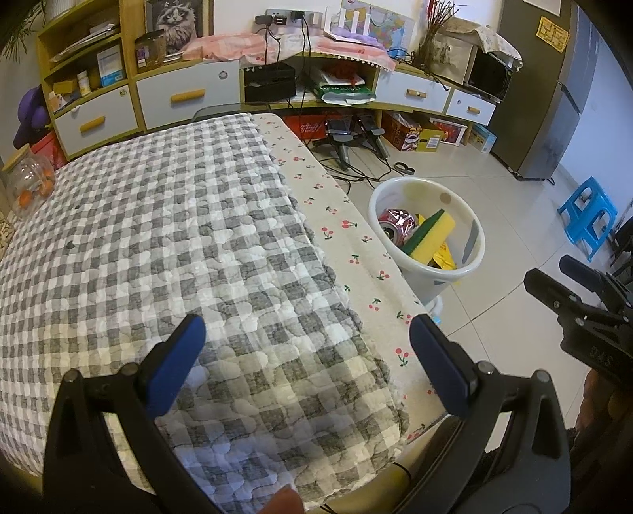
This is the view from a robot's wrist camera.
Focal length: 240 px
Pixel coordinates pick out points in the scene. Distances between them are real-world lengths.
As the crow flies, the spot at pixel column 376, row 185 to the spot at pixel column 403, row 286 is 680 millimetres.
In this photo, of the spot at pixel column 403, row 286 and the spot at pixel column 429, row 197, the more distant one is the spot at pixel column 429, row 197.
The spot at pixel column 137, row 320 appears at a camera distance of 175 millimetres.
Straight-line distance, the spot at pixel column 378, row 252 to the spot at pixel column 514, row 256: 864 millimetres.
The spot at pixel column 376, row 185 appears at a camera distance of 832 millimetres.
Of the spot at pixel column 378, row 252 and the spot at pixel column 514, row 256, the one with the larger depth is the spot at pixel column 514, row 256.
